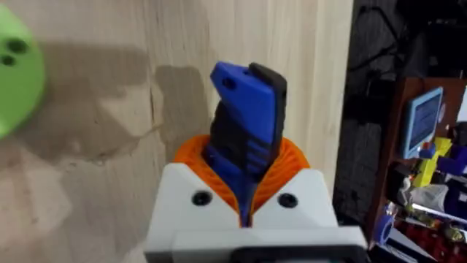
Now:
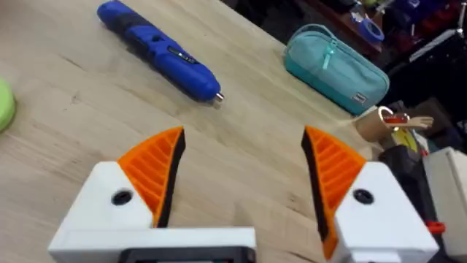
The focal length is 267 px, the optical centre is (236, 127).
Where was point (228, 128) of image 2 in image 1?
hidden
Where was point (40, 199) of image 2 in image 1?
[99, 186]
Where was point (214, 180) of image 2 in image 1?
hidden
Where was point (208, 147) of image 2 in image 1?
hidden
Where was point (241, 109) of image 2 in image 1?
hidden
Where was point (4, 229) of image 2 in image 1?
[76, 206]
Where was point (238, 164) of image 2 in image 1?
hidden
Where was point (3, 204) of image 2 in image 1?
[77, 188]
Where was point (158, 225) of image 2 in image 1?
on the gripper
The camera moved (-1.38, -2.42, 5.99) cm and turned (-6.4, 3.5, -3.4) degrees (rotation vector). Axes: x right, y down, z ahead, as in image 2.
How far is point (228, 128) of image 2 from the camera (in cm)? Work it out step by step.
Same point in image 1: hidden, so can't triangulate
Depth by eye ≈ 23.4 cm
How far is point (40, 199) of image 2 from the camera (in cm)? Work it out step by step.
Same point in image 1: (99, 186)
Lens distortion: small
Without the rotation = (99, 186) rotated by (6.4, -3.5, 3.4) degrees = (78, 148)
Shift in y = 148 − 199 = -51 px
Pixels from centre = 148 − 127 = 21 px
Depth = (focal length × move down − pixels from centre × move ahead) ÷ shift = (267 × (-2.42) − 21 × 5.99) ÷ (-51) = (-646.14 − 125.79) ÷ (-51) = -771.93 ÷ (-51) = 15.1 cm
